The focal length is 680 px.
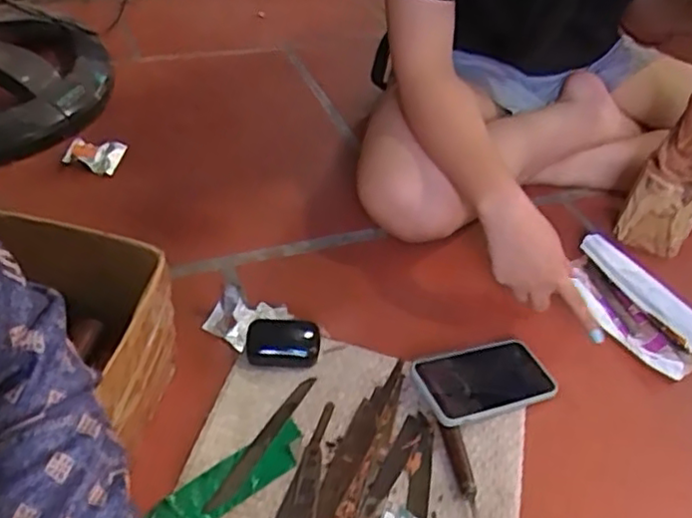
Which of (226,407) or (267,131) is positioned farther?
(267,131)

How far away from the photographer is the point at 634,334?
0.81m

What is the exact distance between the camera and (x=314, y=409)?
0.68 metres

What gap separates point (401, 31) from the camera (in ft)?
2.52

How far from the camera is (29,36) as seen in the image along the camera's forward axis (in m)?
0.98

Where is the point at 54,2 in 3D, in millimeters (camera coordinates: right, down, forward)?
(-534, -470, 1239)

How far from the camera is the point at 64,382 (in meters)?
0.31

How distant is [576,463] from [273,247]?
427mm

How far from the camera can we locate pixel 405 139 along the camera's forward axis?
2.518 feet

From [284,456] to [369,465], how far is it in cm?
8.1

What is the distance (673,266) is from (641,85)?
0.868 feet

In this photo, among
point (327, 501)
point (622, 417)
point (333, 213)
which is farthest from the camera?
point (333, 213)

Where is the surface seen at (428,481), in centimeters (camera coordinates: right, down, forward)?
(7.7, 20.9, 63.6)

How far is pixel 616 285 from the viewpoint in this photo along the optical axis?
2.758 feet

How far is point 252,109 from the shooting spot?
113.9 centimetres

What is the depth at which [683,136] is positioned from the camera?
0.80 m

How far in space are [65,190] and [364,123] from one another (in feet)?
1.49

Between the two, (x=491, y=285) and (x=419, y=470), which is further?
(x=491, y=285)

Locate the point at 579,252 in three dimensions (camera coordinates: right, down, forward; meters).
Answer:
(0.307, -0.009, 0.890)

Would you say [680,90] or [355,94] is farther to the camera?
[355,94]

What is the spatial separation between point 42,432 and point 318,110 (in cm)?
86.1

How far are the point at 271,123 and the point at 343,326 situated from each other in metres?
0.45

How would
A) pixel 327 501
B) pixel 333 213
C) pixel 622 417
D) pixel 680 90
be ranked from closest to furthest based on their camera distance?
pixel 327 501 → pixel 622 417 → pixel 680 90 → pixel 333 213
